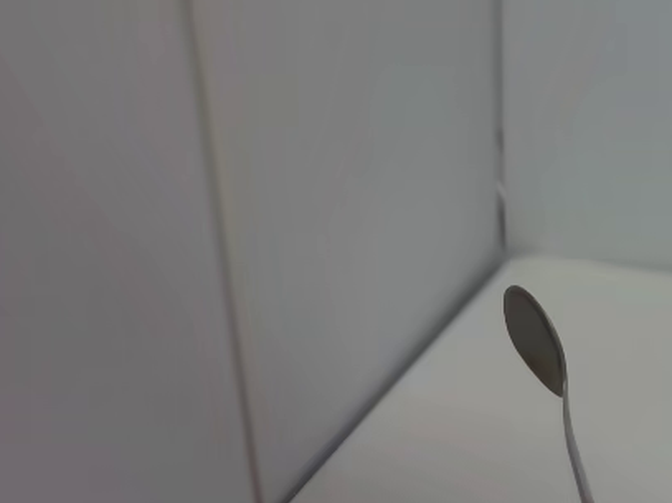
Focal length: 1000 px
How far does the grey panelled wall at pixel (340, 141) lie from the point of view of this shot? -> 640 mm.
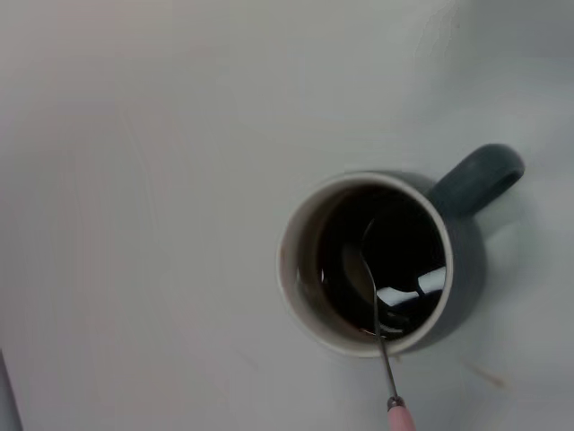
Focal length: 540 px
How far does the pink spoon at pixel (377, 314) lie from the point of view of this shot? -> 305 mm.
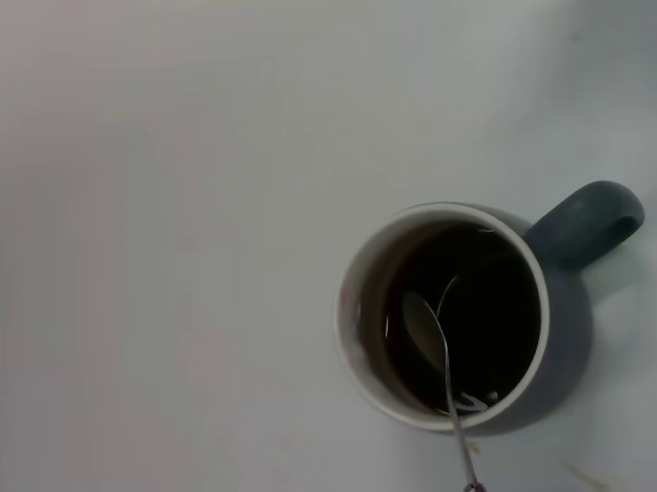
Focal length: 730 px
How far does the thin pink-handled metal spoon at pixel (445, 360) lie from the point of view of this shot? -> 325 mm.
